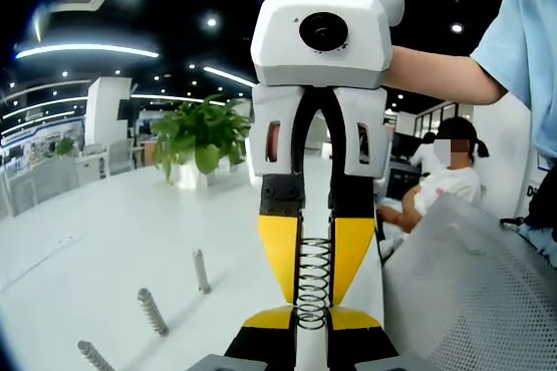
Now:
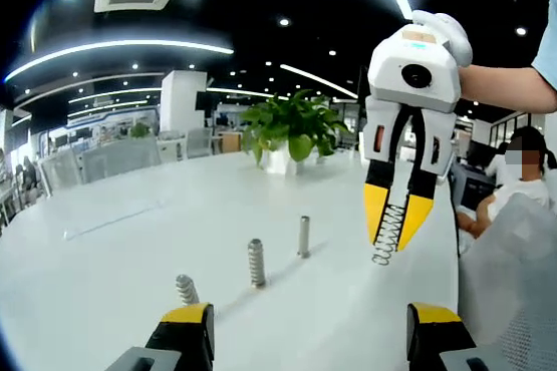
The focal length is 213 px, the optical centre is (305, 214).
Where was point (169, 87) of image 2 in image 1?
[94, 96]
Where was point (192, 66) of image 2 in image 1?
[118, 72]
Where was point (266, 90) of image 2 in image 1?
[188, 94]
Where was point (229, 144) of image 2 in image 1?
[150, 155]
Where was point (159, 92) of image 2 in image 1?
[85, 102]
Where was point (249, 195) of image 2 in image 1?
[156, 218]
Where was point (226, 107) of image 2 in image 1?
[149, 114]
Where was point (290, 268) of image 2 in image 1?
[192, 307]
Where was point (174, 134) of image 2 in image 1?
[97, 148]
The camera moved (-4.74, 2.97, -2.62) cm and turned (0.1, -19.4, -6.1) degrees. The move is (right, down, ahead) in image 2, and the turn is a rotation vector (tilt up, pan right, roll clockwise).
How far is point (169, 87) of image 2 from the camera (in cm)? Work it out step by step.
Same point in image 1: (94, 96)
Lens distortion: too large to triangulate
Estimated depth ~ 346.3 cm
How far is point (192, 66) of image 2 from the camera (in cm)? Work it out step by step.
Same point in image 1: (118, 72)
Lens distortion: too large to triangulate
Estimated depth ~ 364.7 cm
